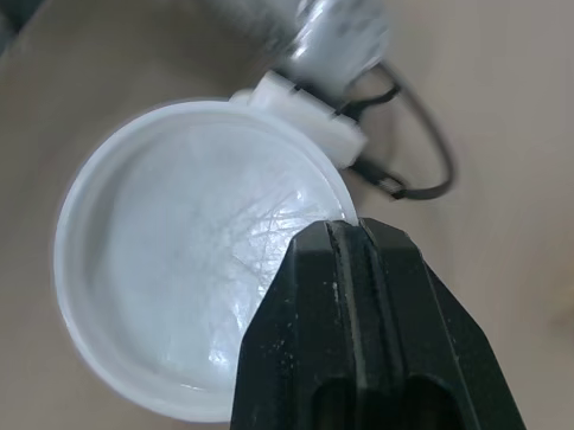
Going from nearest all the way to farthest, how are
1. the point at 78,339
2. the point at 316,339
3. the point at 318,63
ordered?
the point at 316,339 < the point at 78,339 < the point at 318,63

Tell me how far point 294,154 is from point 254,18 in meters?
0.151

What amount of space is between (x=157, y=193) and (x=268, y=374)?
0.062 m

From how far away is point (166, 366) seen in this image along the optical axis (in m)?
0.110

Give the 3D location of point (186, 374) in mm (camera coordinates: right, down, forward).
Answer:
(-23, 37, 110)

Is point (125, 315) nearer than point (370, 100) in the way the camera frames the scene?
Yes

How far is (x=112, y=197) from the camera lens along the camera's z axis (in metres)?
0.109

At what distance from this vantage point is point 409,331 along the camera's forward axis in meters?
0.062

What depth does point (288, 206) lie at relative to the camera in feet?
0.354

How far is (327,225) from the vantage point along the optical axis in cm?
9.2

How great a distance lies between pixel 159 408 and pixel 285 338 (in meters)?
0.054

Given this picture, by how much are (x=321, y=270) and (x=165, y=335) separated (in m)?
0.056

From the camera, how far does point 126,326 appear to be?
4.33 inches

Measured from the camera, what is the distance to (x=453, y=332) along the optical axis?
64mm

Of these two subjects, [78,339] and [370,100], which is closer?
[78,339]

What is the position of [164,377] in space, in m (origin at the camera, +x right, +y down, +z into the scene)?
(-0.028, 0.037, 0.109)

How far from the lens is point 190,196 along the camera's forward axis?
0.111 metres

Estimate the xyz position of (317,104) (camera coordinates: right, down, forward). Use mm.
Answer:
(15, -53, 219)

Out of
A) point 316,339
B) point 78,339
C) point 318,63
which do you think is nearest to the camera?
point 316,339

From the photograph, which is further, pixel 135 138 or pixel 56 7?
pixel 56 7

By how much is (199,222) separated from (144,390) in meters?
0.039

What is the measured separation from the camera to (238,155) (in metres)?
0.108

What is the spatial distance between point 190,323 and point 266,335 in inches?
1.99
